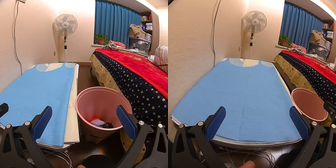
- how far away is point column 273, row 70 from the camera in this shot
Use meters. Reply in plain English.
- Point column 273, row 70 sits about 0.557 meters away.
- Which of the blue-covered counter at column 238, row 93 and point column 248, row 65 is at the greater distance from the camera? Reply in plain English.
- Point column 248, row 65 is further.
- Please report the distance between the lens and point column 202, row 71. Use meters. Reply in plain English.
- It's about 0.395 meters away.
